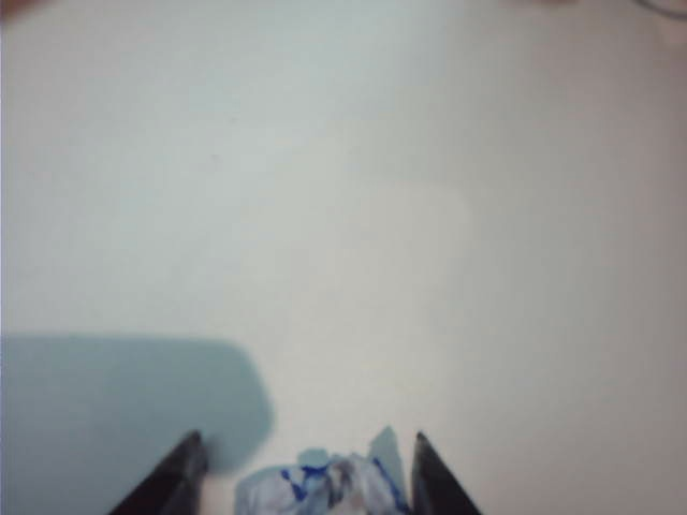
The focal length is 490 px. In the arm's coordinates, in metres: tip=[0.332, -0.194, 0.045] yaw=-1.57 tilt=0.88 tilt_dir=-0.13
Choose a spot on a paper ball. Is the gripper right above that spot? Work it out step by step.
Paper ball: pixel (322, 488)
Where the gripper would land: (299, 452)
Gap right in the picture ≈ 0.005 m
Gap up in the picture ≈ -0.007 m
Picture right, in the arm's axes = (cos(yaw), sin(yaw)) = (cos(-1.57), sin(-1.57)) = (0.001, -1.000)
Picture up, in the arm's axes = (-sin(yaw), cos(yaw)) = (1.000, 0.001)
Move = gap right × picture right + gap up × picture up = 0.005 × (0.001, -1.000) + (-0.007) × (1.000, 0.001) = (-0.007, -0.005) m
New position = tip + move = (0.332, -0.194) + (-0.007, -0.005) = (0.325, -0.199) m
Distance to move = √((-0.007)² + (-0.005)²) = 0.009 m
Lined up (within 0.02 m)? 0.009 < 0.02, so yes
